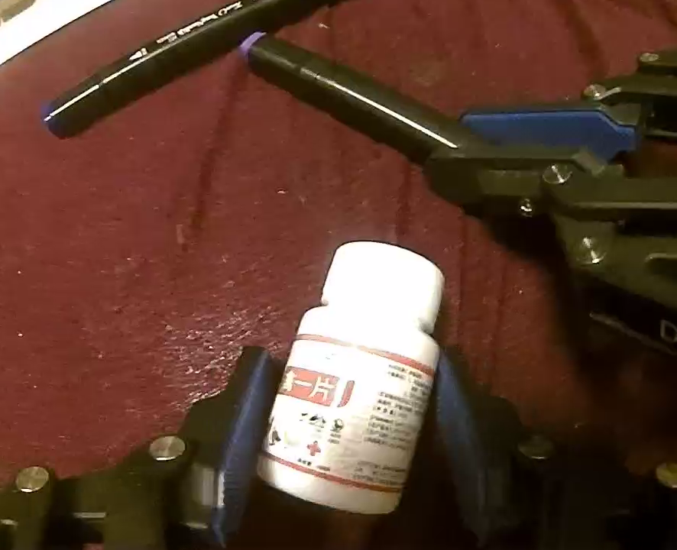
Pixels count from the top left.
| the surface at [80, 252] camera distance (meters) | 0.144 |
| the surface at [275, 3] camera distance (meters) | 0.165 |
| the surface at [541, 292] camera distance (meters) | 0.134 |
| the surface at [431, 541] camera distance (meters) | 0.114 |
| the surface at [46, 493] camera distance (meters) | 0.065 |
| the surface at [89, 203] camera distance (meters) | 0.150 |
